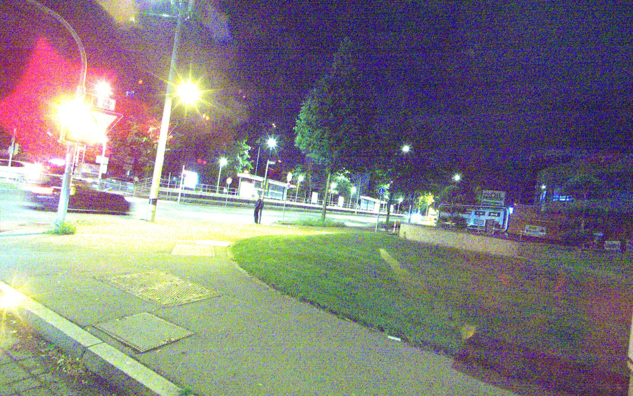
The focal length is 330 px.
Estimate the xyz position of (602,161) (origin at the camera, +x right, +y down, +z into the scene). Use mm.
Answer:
(36209, -5599, 41443)

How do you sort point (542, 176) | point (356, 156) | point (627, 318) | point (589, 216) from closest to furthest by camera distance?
point (627, 318), point (589, 216), point (356, 156), point (542, 176)

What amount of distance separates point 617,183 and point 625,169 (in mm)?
4618

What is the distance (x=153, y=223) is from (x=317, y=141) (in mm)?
13732

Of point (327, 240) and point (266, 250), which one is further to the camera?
point (327, 240)

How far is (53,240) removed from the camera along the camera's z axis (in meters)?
7.30

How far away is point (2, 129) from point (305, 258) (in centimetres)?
5239

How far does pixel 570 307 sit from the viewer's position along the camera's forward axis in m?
4.77

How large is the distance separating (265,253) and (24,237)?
5.48m

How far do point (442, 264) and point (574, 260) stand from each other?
5.17m

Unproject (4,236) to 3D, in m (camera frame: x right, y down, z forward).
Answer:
(-7.10, 0.64, 7.36)

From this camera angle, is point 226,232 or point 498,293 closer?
point 498,293

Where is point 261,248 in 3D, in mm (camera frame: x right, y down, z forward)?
(-1441, 1026, 8254)

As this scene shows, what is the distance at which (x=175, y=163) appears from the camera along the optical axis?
2994 inches

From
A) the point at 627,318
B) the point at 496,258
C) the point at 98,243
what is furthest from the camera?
the point at 98,243

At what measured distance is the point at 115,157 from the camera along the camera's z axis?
4906 cm

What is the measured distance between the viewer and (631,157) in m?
38.8

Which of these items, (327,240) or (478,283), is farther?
(327,240)

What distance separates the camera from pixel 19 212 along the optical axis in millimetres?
12062

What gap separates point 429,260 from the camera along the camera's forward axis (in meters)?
6.44

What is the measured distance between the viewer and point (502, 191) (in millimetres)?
58219

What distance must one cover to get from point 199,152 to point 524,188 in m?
59.6

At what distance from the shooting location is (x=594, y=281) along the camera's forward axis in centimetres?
601
